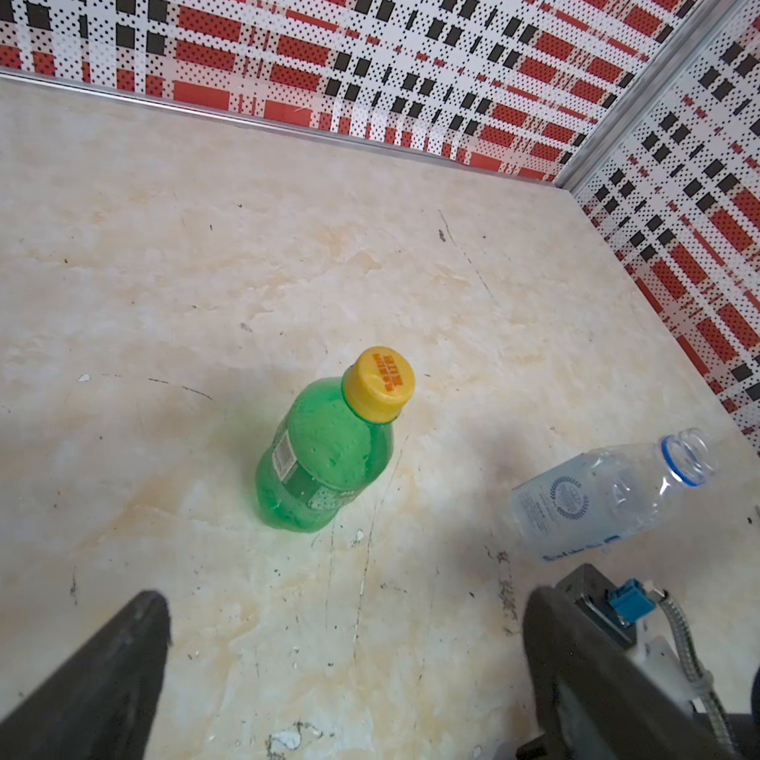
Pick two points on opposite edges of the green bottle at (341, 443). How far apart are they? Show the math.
Real span ~ 5.9 cm
Edge pixels: (287, 411), (385, 469)
Span in the image = sqrt((385 - 287)**2 + (469 - 411)**2) = 114 px
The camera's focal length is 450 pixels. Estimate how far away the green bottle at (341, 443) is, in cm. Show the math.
Depth = focal length * real span / span in the image = 450 * 5.9 / 114 = 23.3 cm
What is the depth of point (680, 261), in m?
0.713
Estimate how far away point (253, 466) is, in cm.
32.1
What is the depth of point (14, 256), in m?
0.337
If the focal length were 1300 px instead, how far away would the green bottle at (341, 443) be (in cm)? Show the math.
Depth = focal length * real span / span in the image = 1300 * 5.9 / 114 = 67.3 cm
